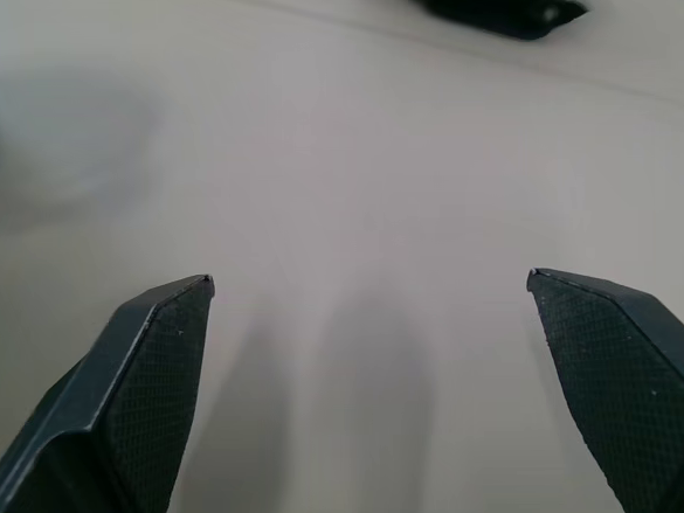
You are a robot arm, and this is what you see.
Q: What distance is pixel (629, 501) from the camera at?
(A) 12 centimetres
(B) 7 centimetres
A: (B)
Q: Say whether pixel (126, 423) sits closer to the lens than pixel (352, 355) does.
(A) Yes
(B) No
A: (A)
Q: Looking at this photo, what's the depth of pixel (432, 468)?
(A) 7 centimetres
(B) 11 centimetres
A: (B)
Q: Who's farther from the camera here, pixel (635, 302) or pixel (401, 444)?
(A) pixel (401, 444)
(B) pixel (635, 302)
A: (A)
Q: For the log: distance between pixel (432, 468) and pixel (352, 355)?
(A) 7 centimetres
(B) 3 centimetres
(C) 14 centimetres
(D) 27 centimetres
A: (B)
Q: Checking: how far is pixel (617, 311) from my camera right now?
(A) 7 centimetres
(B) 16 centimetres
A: (A)
